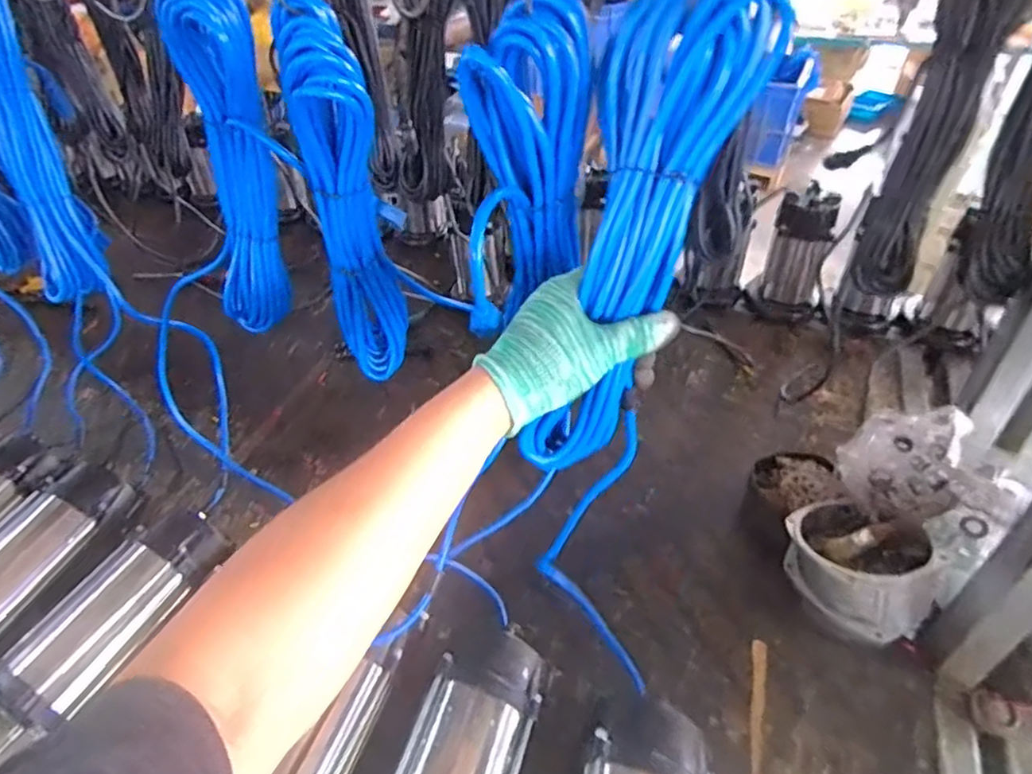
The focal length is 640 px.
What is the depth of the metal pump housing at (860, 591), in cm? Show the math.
Edge pixels: (782, 566), (944, 566)
True size ≈ 18.5 cm
Size in the image = 944 − 782 = 162 px
Distance from the camera = focal length × true size / size in the image = 640 × 18.5 / 162 = 73.1 cm
